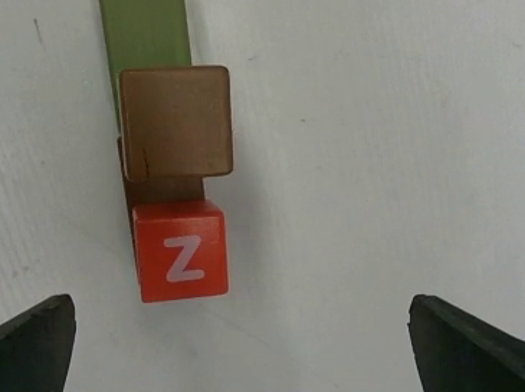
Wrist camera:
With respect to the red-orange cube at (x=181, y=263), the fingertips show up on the right side of the frame.
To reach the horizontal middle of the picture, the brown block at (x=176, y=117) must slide right.
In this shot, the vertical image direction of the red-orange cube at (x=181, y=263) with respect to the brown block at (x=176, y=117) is down.
